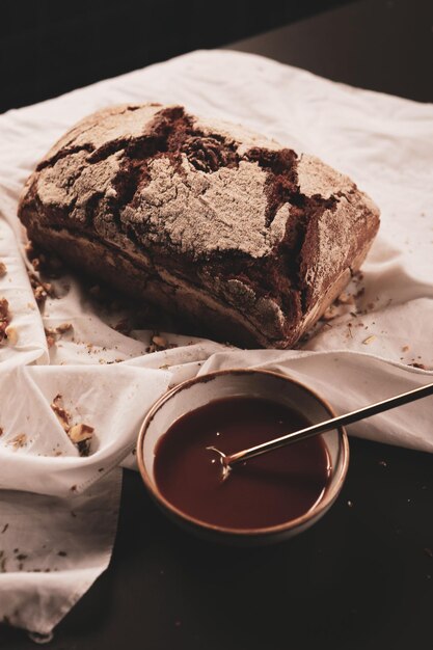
### Guess how far the ceramic bowl at pixel [243, 388] is from the lens.
A: 62.8 cm B: 29.4 cm C: 13.8 cm
A

### Along its longest axis, how long is the crusty bread?
A: 38.9 cm B: 22.8 cm C: 13.4 cm
B

### Hey, how wide's the ceramic bowl at pixel [243, 388]?
A: 5.8 cm B: 11.8 cm
B

### Which is closer to where the photo was taken from, the bowl rim or the crusty bread?
A: the bowl rim B: the crusty bread
A

### need distance the crusty bread at pixel [199, 219] to the ceramic bowl at pixel [243, 388]
A: 24.5 cm B: 13.1 cm
B

### What does the bowl rim measure across?
A: 6.4 cm B: 10.6 cm C: 17.7 cm
B

### Wider than 6.4 cm? I mean the crusty bread.
A: Yes B: No
A

